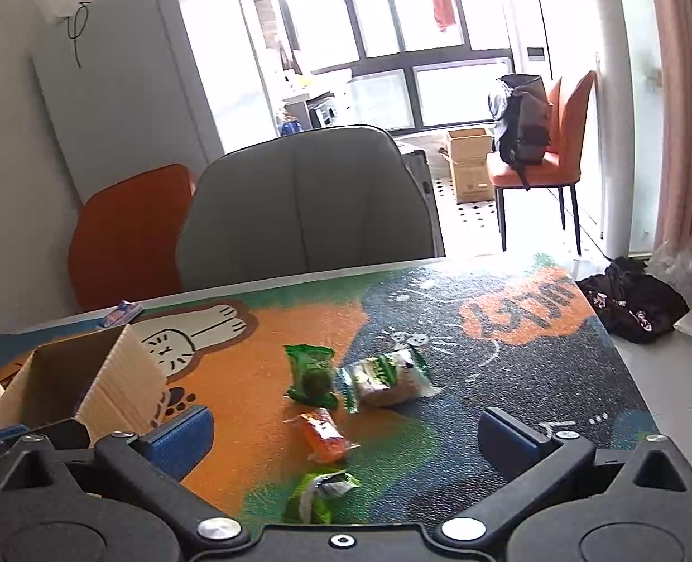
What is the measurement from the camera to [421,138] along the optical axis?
9.944ft

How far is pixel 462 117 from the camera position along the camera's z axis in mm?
2983

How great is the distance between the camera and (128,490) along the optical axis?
64 mm

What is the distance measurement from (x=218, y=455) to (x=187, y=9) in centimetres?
100.4

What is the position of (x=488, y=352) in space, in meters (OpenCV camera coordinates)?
(0.134, 0.066, 0.372)

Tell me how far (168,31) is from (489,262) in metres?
0.905

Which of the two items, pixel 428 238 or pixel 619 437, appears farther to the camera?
pixel 428 238

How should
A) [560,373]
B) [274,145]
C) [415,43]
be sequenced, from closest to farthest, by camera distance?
[560,373] → [274,145] → [415,43]

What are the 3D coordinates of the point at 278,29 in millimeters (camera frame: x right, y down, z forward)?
(-486, -1862, 2637)

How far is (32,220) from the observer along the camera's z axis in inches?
36.19

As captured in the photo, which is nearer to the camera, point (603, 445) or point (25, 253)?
point (603, 445)

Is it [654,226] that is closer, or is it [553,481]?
[553,481]

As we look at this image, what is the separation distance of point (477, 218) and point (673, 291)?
123.7 centimetres

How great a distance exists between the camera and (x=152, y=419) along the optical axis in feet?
1.163

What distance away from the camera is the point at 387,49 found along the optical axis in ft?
9.128

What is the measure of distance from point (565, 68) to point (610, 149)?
61.2 centimetres

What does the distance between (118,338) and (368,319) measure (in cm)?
26.9

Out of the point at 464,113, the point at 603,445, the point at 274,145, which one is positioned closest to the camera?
the point at 603,445

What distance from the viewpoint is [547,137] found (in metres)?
1.633

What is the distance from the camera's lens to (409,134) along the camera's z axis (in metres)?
3.106

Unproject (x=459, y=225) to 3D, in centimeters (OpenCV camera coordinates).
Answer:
(64.9, -32.6, 232.8)

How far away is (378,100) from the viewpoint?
9.876 feet

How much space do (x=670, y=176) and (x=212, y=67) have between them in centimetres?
170.7
